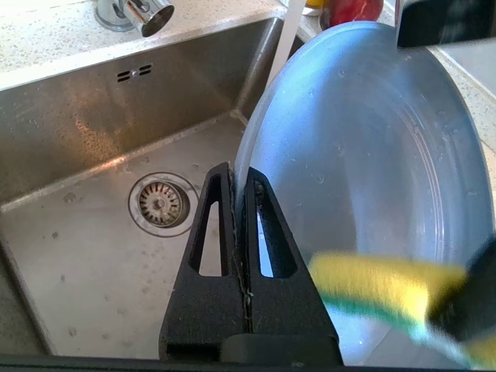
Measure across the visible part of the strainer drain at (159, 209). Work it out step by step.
Physical size ≈ 10.5 cm
Edges: (153, 234), (170, 174)
Size in the image = √((170 - 153)² + (234 - 174)²) = 62 px
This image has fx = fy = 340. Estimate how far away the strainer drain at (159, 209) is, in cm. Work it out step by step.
Depth = focal length × physical size / size in the image = 340 × 10.5 / 62 = 57.6 cm
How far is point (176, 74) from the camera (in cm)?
44.6
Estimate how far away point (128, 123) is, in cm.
47.7
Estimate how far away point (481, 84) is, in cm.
45.7
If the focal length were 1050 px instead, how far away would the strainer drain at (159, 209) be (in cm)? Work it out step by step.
Depth = focal length × physical size / size in the image = 1050 × 10.5 / 62 = 177.8 cm
